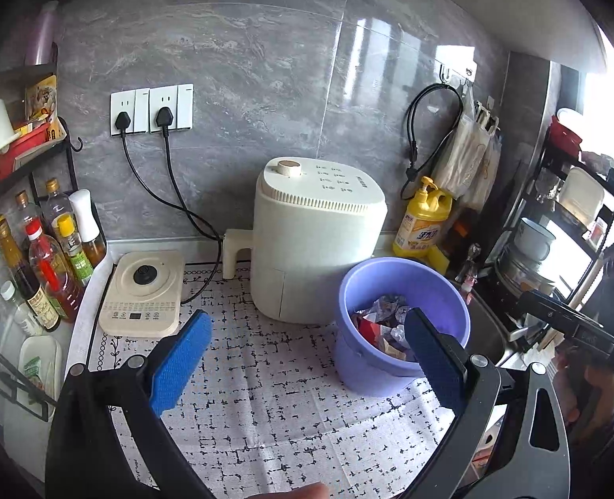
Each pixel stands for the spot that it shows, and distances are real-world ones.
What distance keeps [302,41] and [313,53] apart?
34 mm

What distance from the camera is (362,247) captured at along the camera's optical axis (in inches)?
13.85

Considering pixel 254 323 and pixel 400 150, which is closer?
pixel 254 323

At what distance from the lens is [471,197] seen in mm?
579

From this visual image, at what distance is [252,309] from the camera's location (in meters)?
0.452

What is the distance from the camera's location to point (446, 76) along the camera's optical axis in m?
0.416

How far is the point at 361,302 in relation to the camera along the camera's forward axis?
391mm

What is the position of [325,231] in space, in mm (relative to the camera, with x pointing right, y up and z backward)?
(25, 23, -318)

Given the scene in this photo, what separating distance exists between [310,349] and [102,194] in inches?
21.17

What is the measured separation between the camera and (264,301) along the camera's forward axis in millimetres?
413

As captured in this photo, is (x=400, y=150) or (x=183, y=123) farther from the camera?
(x=400, y=150)

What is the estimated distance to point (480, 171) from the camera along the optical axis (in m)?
0.534

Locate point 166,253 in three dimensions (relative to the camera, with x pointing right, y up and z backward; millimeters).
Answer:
(-321, -11, -493)

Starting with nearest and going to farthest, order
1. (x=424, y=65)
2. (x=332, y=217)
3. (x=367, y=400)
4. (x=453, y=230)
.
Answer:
(x=332, y=217)
(x=367, y=400)
(x=424, y=65)
(x=453, y=230)

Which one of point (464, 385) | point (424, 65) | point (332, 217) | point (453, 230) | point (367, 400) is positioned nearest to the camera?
point (464, 385)

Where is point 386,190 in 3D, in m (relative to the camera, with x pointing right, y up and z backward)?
(0.204, 0.152, -0.592)

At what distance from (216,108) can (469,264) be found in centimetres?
71.2

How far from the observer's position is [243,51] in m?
0.314

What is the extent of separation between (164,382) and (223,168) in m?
0.448

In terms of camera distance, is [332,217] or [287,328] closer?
[332,217]

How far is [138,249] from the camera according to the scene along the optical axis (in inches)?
18.72

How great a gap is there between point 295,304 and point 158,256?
33.6cm

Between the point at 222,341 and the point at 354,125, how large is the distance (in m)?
0.500
